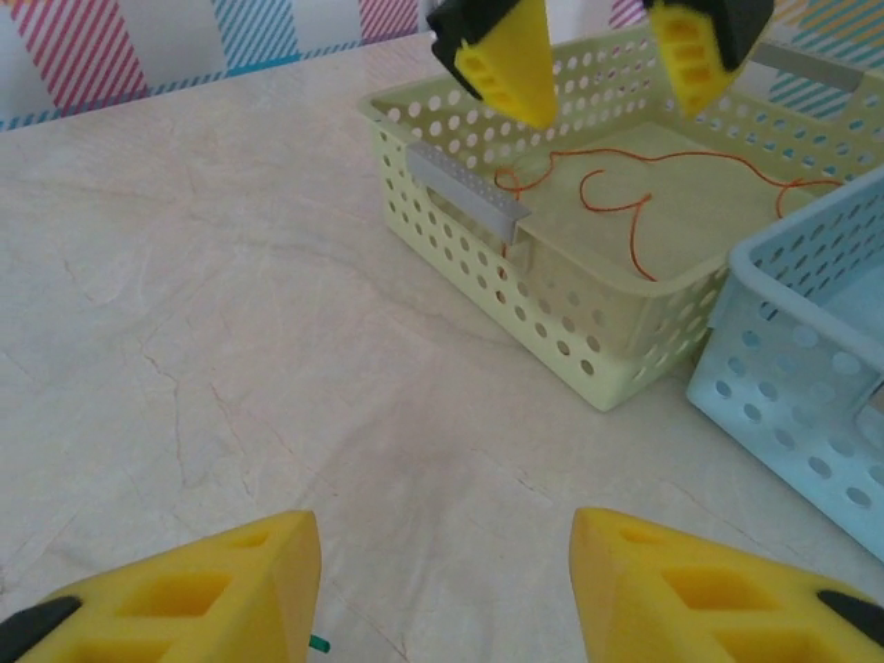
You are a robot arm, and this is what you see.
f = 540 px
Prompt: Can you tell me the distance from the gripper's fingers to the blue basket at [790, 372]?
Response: 16.3 centimeters

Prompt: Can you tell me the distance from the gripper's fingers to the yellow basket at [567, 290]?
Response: 14.9 centimeters

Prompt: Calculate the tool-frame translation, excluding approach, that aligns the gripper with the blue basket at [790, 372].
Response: right: 12.6 centimeters, then down: 2.6 centimeters

